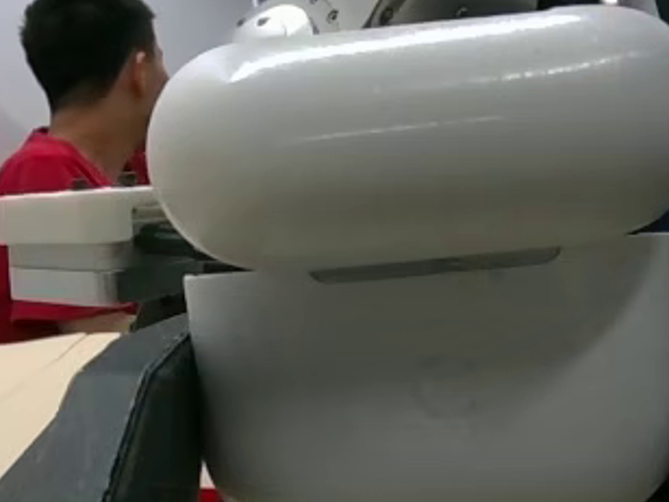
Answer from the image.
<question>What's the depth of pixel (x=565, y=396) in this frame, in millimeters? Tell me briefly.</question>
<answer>From the viewpoint of this photo, pixel (x=565, y=396) is 82 mm away.</answer>
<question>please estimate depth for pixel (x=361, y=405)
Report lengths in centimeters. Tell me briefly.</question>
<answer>Pixel (x=361, y=405) sits 8.4 cm from the camera.</answer>
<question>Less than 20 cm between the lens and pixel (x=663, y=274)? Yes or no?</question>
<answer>yes</answer>
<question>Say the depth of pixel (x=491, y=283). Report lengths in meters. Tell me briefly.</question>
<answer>From where the picture was taken, pixel (x=491, y=283) is about 0.083 m away.</answer>
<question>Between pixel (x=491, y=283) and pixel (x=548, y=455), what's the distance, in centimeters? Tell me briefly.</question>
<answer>Straight-line distance, pixel (x=491, y=283) to pixel (x=548, y=455): 1.8 cm.</answer>
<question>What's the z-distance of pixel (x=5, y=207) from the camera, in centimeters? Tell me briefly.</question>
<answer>Seen from the camera, pixel (x=5, y=207) lies at a depth of 19.4 cm.</answer>
